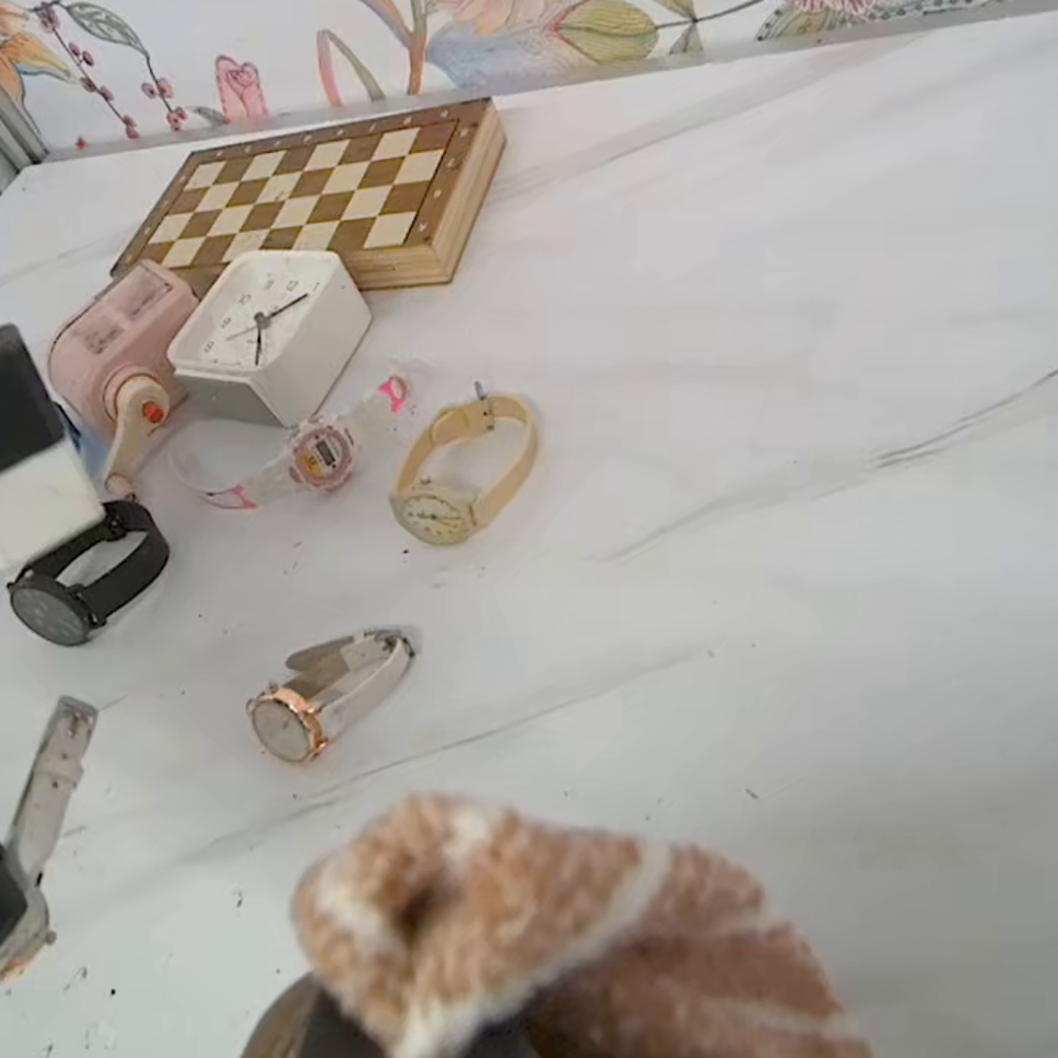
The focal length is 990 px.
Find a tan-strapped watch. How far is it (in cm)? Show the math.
Location: (439, 512)
Edge pixels: (413, 533), (520, 399)
Size in pixels = √((520 - 413)² + (533 - 399)²) = 171 px
Real size ≈ 7.8 cm
Distance = focal length · real size / size in pixels = 990 · 7.8 / 171 = 45.2 cm
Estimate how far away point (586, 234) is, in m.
0.51
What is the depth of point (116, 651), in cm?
46.4
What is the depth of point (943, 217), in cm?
42.1
